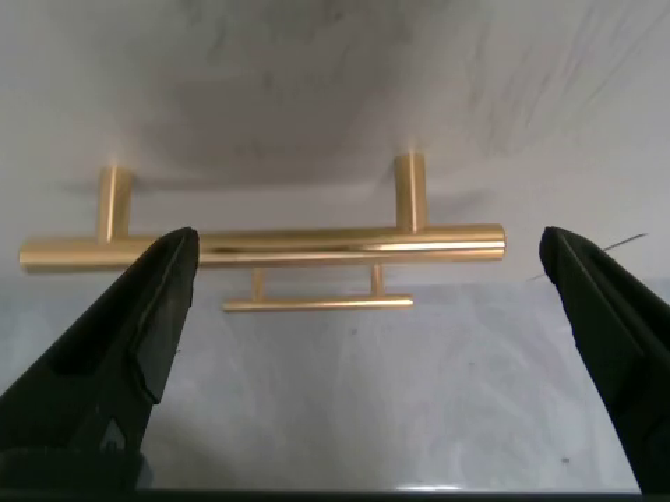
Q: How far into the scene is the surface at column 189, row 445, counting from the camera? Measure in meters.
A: about 0.533 meters
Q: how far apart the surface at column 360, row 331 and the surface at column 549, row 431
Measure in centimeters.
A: about 24.1 centimeters
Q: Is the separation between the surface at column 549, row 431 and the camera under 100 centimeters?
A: yep
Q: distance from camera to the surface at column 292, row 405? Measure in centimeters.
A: about 53.5 centimeters
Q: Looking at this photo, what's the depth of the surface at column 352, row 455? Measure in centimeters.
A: about 52.0 centimeters
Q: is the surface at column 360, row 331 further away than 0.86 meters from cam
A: nope
